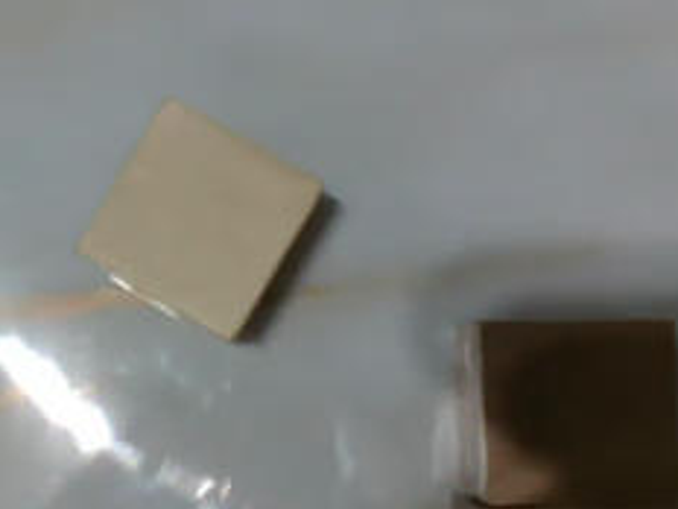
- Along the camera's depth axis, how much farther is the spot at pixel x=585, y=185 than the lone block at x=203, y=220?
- 3.4cm.
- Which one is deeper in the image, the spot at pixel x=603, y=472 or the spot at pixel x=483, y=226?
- The spot at pixel x=483, y=226.
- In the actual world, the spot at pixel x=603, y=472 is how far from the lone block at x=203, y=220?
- 7.4cm.
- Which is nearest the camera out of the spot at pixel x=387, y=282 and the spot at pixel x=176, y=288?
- The spot at pixel x=176, y=288.
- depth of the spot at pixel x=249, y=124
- 24.1cm.
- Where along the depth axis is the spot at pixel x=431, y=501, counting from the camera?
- 23.7cm.
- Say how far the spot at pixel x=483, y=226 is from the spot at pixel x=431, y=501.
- 5.0cm.
